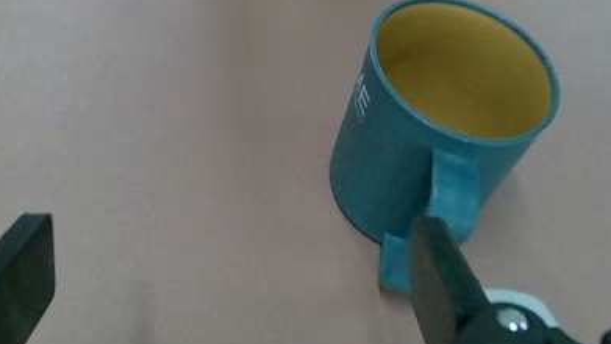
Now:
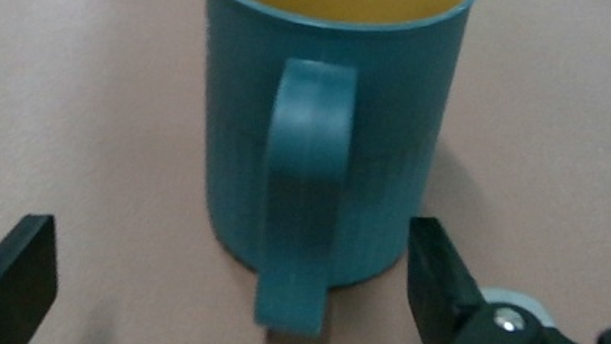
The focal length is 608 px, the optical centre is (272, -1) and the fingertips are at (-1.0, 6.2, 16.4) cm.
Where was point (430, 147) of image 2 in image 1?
[500, 182]
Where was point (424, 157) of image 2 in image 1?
[498, 188]
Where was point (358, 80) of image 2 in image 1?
[478, 165]
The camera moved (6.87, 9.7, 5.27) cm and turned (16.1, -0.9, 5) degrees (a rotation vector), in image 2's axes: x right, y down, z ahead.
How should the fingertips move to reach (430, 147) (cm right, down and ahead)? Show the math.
Same point in image 1: (500, 182)
Lens distortion: small
Without the rotation = (500, 182) rotated by (-16.1, 0.9, -5) degrees = (568, 368)
Disparity in y = 368 - 147 = 221 px
Pixels from centre = 368 - (-1) = 369 px
Depth = (focal length * move down - pixels from centre * move ahead) / disparity = (608 * 9.7 - 369 * 5.27) / 221 = (5897.6 - 1944.63) / 221 = 3952.97 / 221 = 17.9 cm
Right of the camera = (x - centre x) * depth / focal length = (430 - 272) * 17.9 / 608 = 4.7 cm
Down from the camera = (y - centre y) * depth / focal length = (147 - (-1)) * 17.9 / 608 = 4.4 cm
From the fingertips = (right, down, depth) - fingertips = (4.7, 4.4, 17.9) - (-1.0, 6.2, 16.4) = (5.7, -1.8, 1.5) cm
Would the fingertips close on that exact spot? no
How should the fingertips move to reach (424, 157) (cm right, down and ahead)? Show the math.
Same point in image 1: (498, 188)
Lens distortion: small
Without the rotation = (498, 188) rotated by (-16.1, 0.9, -5) degrees = (567, 376)
Disparity in y = 376 - 157 = 219 px
Pixels from centre = 376 - (-1) = 377 px
Depth = (focal length * move down - pixels from centre * move ahead) / disparity = (608 * 9.7 - 377 * 5.27) / 219 = (5897.6 - 1986.79) / 219 = 3910.81 / 219 = 17.9 cm
Right of the camera = (x - centre x) * depth / focal length = (424 - 272) * 17.9 / 608 = 4.5 cm
Down from the camera = (y - centre y) * depth / focal length = (157 - (-1)) * 17.9 / 608 = 4.7 cm
From the fingertips = (right, down, depth) - fingertips = (4.5, 4.7, 17.9) - (-1.0, 6.2, 16.4) = (5.5, -1.5, 1.5) cm
Would the fingertips close on that exact spot? no
